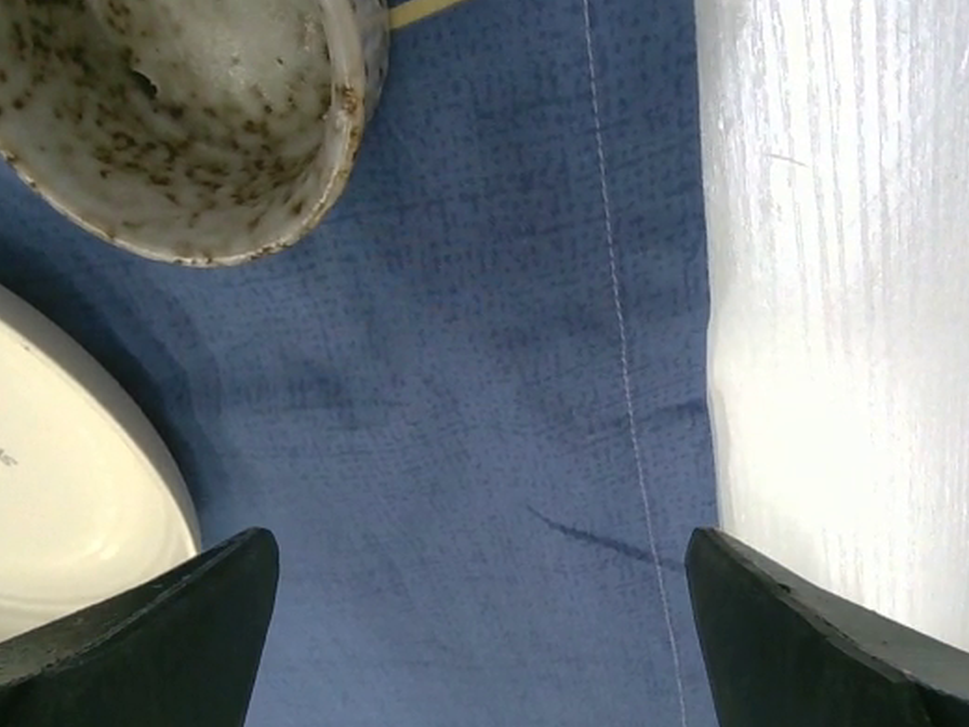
If this photo were rotated a quarter turn anticlockwise, which part would the cup end up in, bottom or top?
Bottom.

Looking at this photo directly, which side of the picture is the cup on, left or right?
Left.

